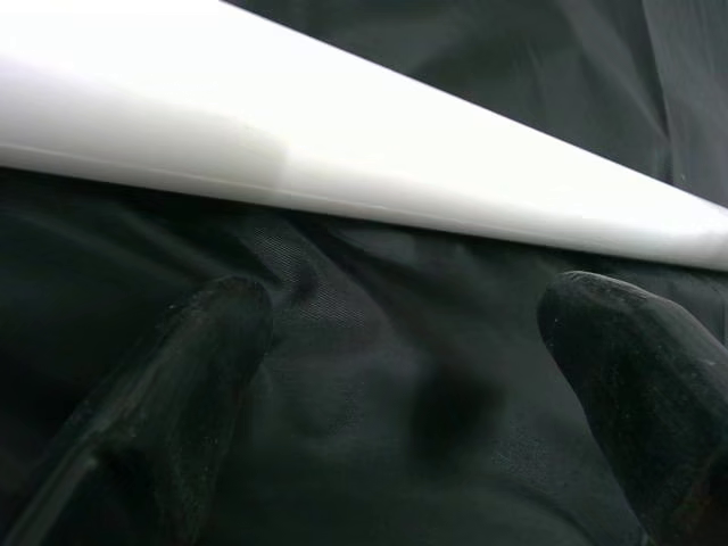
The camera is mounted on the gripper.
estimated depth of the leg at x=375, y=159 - 97 millimetres
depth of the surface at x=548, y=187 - 122 millimetres
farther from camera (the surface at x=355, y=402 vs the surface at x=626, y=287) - the surface at x=355, y=402
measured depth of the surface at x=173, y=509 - 64 millimetres
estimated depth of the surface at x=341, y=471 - 106 millimetres
